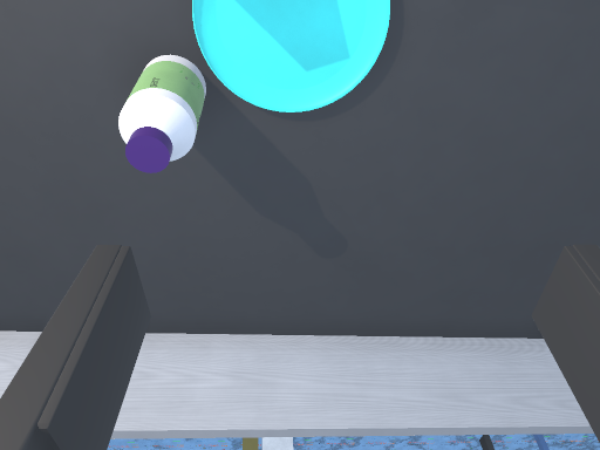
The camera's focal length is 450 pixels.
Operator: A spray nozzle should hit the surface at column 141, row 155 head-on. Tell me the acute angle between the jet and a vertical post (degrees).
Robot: 0
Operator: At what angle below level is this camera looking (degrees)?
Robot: 50
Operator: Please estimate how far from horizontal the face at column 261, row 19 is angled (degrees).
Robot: 0
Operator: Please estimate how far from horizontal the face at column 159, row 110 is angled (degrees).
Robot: 57
